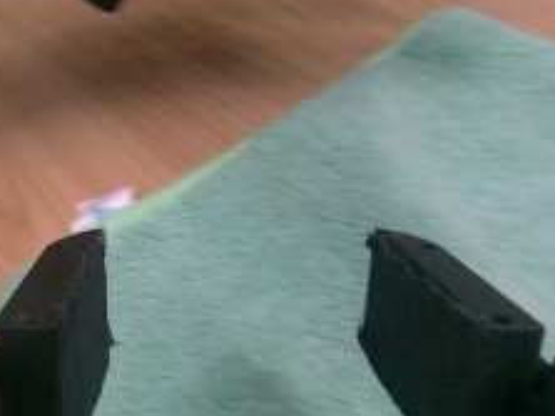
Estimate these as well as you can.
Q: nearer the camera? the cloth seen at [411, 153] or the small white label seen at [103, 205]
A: small white label
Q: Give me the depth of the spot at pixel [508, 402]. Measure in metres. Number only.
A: 0.074
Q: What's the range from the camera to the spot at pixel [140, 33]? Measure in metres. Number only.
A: 0.258
